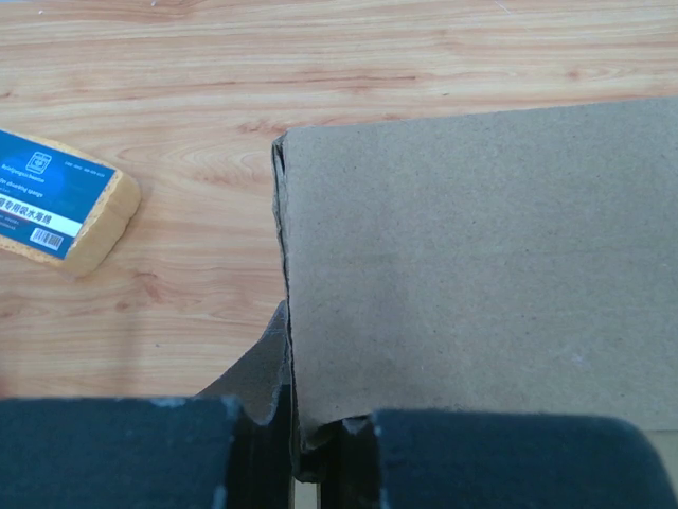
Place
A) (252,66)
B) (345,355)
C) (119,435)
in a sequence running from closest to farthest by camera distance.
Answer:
(119,435) < (345,355) < (252,66)

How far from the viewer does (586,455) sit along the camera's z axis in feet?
0.106

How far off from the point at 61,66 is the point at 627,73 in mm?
396

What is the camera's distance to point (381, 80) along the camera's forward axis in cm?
31.2

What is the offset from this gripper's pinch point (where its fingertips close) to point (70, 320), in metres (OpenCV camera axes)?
(-0.152, 0.021, 0.116)

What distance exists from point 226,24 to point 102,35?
0.319 ft

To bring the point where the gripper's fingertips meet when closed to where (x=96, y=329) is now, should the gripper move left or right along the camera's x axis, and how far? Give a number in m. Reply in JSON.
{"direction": "left", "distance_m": 0.134}

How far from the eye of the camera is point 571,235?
0.283ft

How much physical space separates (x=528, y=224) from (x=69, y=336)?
10.56 inches

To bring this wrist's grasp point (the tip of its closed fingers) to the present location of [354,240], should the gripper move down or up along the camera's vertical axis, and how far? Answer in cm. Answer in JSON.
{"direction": "up", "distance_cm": 2.1}

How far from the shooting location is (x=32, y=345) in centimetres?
26.1

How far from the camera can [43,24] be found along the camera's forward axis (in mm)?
345

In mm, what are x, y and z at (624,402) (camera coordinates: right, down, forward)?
(46, 24, 76)

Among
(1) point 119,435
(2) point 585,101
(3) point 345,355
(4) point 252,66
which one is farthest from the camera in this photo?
(4) point 252,66

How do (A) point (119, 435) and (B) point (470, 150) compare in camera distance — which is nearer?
(A) point (119, 435)

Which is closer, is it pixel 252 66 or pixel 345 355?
pixel 345 355

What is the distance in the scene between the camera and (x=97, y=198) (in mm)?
254

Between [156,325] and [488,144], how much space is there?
8.92 inches

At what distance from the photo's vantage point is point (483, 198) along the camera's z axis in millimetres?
89

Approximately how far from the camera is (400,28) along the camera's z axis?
32.6 cm

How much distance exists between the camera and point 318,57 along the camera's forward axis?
0.321 metres

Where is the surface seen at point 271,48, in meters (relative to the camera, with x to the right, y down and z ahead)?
(-0.049, -0.148, 0.326)

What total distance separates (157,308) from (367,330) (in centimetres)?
21.9

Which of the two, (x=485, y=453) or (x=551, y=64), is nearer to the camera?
(x=485, y=453)

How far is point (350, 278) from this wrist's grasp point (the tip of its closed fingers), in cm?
7.0

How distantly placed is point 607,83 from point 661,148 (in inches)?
9.98

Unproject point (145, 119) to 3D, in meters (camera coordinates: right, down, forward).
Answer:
(-0.135, -0.094, 0.311)
